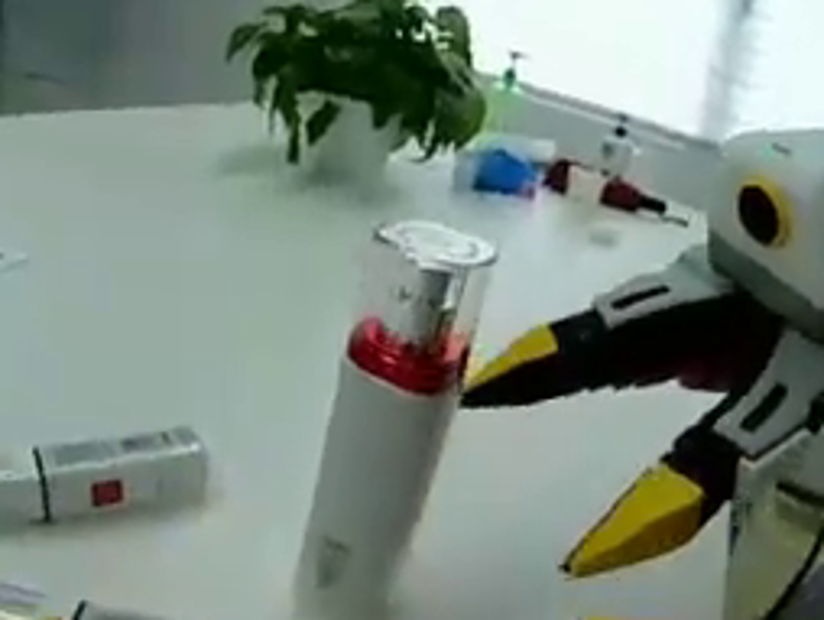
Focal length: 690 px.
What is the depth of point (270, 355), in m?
0.492
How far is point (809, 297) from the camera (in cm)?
20.0
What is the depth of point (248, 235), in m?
0.723
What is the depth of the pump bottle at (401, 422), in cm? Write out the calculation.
Physical size ≈ 4.2 cm
Edge pixels: (331, 405), (444, 433)
Size in the image = √((444 - 331)² + (433 - 405)²) = 116 px
Depth = focal length × physical size / size in the image = 690 × 4.2 / 116 = 25.0 cm
